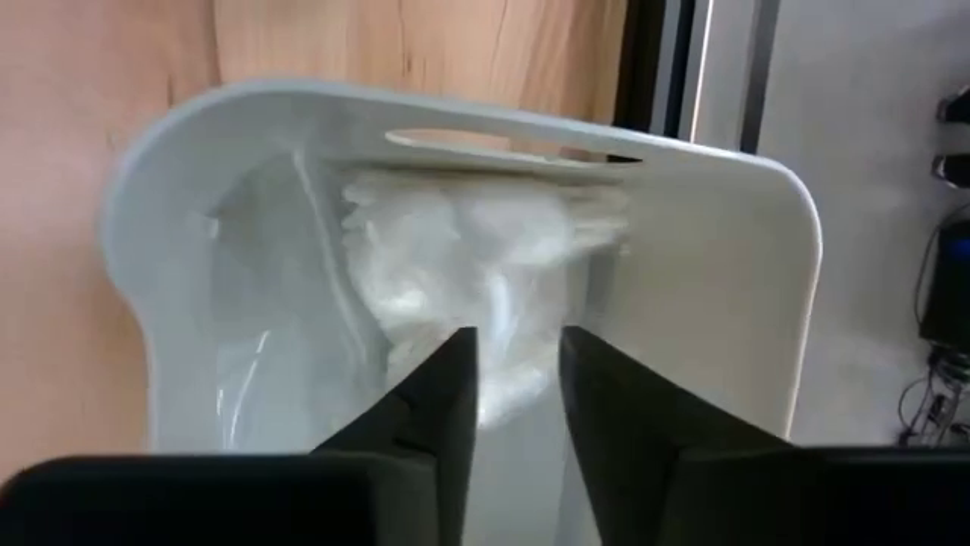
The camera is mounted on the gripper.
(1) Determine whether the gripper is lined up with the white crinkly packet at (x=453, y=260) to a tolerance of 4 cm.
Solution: yes
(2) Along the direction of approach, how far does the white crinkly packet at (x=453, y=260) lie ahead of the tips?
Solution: 2.4 cm
